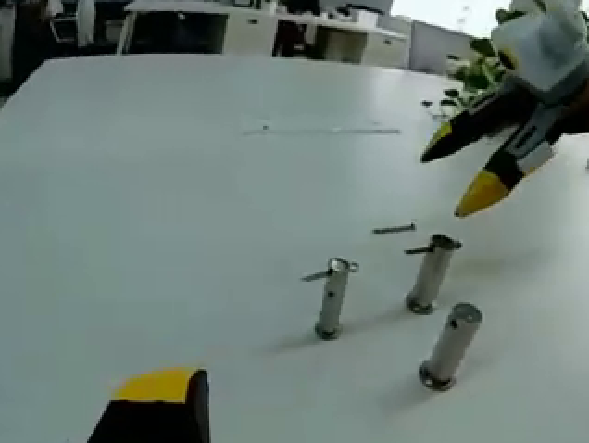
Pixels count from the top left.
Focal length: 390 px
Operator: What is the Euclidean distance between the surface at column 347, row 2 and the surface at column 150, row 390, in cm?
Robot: 562.7 centimetres
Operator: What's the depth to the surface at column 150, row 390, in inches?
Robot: I'd estimate 3.8 inches.
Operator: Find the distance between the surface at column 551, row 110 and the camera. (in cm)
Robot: 26.2 centimetres from the camera.
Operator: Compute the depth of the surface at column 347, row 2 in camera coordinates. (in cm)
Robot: The depth is 479.3 centimetres.
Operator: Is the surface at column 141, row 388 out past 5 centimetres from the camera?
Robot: Yes
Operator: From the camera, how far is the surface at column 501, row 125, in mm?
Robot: 320 millimetres from the camera.
